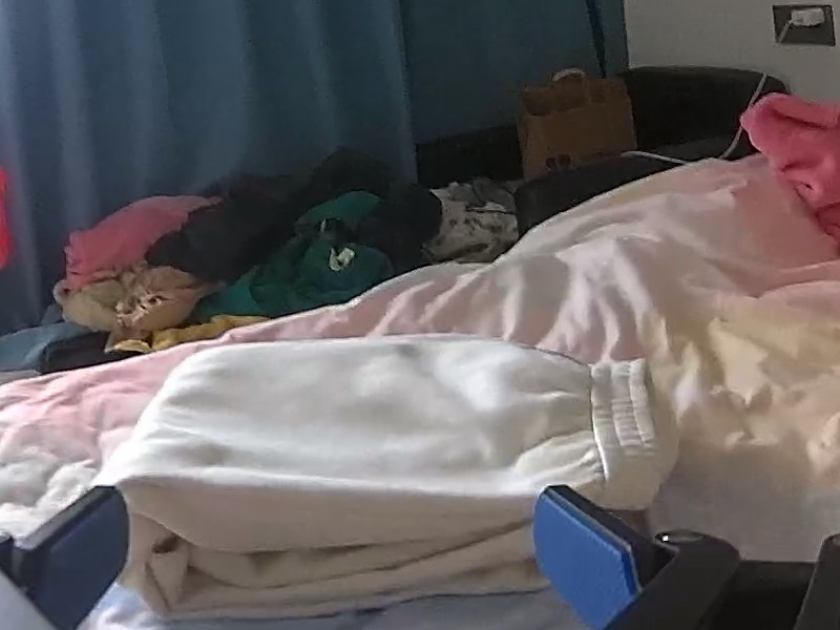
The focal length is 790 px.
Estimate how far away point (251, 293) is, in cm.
137.9
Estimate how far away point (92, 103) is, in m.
1.66
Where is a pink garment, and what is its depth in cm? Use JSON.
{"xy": [100, 250], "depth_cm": 155.2}
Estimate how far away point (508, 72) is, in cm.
188.1
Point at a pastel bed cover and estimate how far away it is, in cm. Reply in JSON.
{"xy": [823, 416], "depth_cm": 51.1}
